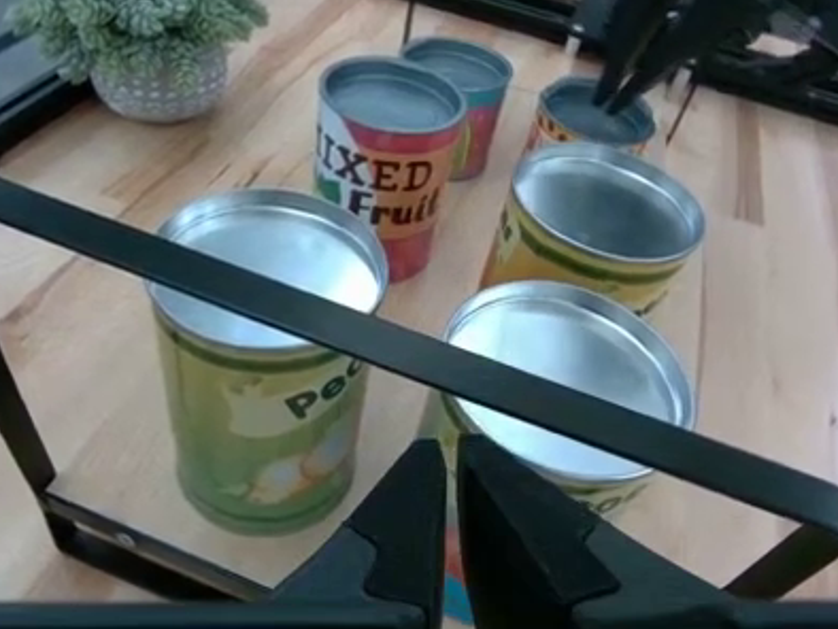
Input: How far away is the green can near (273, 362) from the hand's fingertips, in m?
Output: 0.081 meters.
